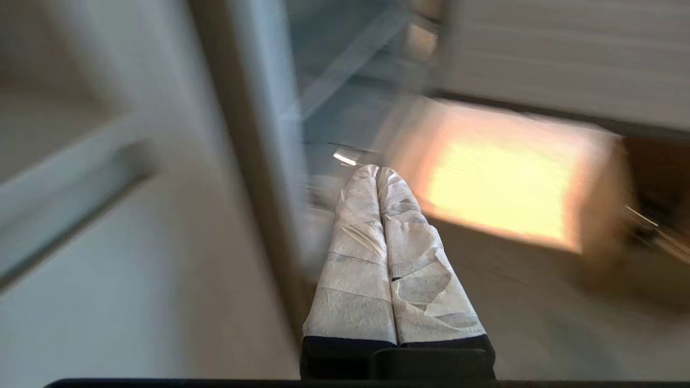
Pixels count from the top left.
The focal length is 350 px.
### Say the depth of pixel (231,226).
29.9 cm

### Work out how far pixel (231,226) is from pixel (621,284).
136.4 cm

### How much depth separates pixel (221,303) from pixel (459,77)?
40.4 cm

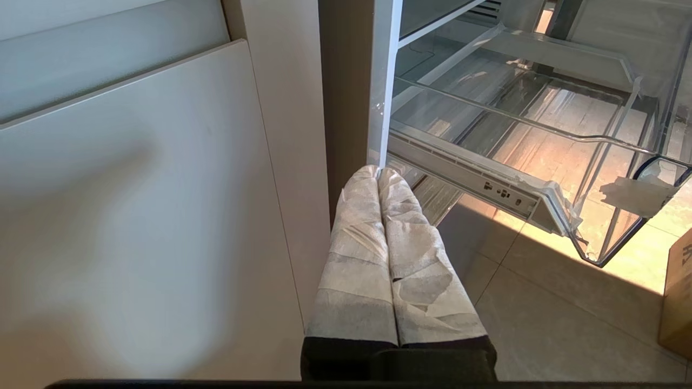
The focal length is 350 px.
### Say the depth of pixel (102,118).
15.3 cm

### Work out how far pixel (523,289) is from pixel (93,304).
123.2 cm

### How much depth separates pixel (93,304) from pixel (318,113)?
8.3 cm

